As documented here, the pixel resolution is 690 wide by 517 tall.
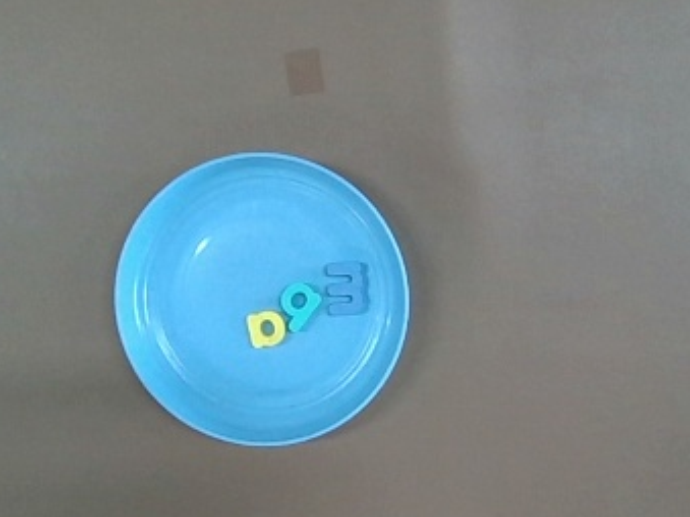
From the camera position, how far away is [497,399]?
549mm

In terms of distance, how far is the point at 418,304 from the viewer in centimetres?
55.0

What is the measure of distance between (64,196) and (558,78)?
350 millimetres

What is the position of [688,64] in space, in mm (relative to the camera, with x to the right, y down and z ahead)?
(234, -132, 532)

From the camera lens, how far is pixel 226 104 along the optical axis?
21.79 inches

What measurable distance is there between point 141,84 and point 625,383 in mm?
395

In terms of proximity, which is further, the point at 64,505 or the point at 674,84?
the point at 64,505

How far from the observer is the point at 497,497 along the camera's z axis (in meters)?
0.552

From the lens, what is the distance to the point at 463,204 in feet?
1.789

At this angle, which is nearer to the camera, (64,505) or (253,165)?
(253,165)

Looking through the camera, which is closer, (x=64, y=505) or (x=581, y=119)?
(x=581, y=119)

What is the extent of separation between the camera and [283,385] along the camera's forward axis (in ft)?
1.814

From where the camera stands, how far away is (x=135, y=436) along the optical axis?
0.567 m

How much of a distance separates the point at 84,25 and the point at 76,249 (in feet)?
0.500

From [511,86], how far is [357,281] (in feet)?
0.556

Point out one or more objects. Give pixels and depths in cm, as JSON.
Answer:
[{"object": "blue plate", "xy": [192, 371], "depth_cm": 55.4}]

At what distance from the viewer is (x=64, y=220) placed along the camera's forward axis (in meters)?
0.564

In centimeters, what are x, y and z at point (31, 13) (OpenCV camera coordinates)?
(-21.2, -16.5, 55.9)
